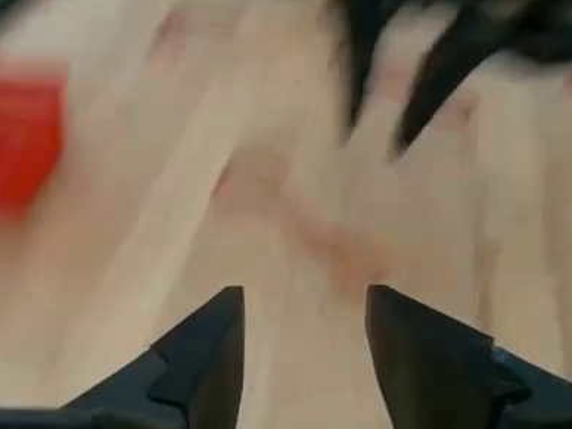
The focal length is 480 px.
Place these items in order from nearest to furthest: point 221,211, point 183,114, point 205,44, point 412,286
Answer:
point 412,286, point 221,211, point 183,114, point 205,44

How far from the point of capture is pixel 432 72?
0.924 ft

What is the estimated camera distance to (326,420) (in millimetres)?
250

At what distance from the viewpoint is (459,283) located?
308 mm

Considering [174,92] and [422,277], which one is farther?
[174,92]

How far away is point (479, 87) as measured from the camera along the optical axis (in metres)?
0.44

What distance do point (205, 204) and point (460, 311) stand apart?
0.18 metres

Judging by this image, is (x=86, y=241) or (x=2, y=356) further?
(x=86, y=241)

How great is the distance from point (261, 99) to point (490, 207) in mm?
205

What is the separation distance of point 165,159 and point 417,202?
192 mm

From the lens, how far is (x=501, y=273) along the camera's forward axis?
0.31 meters

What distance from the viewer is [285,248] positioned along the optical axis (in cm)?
32.0

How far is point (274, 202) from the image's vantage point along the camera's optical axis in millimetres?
345

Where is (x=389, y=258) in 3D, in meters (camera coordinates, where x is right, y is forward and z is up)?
(0.068, 0.318, -0.029)

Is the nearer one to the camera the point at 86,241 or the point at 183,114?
the point at 86,241

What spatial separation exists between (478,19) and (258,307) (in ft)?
0.66

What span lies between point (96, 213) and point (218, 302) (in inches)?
10.70

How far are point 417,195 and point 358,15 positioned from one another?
0.481 feet

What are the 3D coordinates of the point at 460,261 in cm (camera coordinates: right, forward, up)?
(11.4, 31.9, -3.1)

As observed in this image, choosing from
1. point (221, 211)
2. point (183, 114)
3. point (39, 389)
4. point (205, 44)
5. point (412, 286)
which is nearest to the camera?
point (39, 389)

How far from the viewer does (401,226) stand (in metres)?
0.34

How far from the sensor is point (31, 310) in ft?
0.93

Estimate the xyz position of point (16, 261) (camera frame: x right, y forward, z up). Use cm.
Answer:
(-17.8, 30.4, -3.1)
